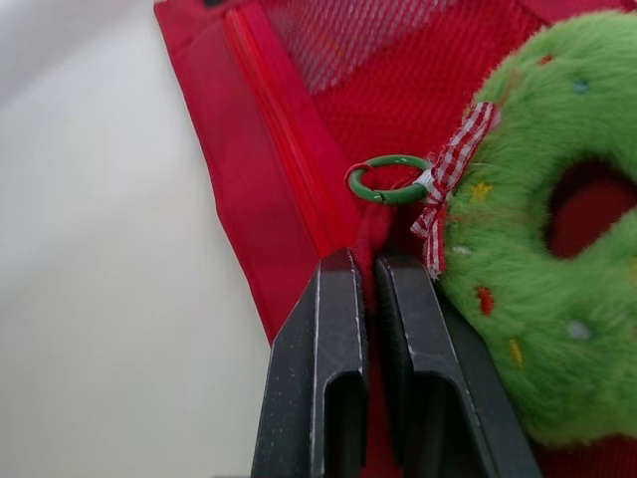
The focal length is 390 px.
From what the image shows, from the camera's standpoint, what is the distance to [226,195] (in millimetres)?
147

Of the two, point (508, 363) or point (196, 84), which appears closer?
point (508, 363)

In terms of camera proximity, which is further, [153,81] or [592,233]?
[153,81]

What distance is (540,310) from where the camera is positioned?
0.062 m

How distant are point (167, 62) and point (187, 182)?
87 millimetres

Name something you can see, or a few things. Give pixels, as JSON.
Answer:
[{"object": "green key ring", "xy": [390, 178]}]

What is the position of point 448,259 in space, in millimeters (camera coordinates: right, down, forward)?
(25, 4, 74)

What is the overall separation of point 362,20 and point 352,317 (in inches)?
5.09

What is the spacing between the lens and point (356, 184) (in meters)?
0.098

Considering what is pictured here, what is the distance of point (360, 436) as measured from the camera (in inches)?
2.32

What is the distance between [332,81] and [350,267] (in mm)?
94

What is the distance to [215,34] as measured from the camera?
0.194 metres

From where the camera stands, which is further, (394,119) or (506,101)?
(394,119)

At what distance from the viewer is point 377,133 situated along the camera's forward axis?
12.4cm

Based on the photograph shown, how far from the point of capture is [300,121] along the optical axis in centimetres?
13.9

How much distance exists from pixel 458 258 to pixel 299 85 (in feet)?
0.350

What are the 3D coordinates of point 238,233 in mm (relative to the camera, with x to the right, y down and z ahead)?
(-28, -2, 135)

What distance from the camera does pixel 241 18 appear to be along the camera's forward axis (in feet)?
0.616
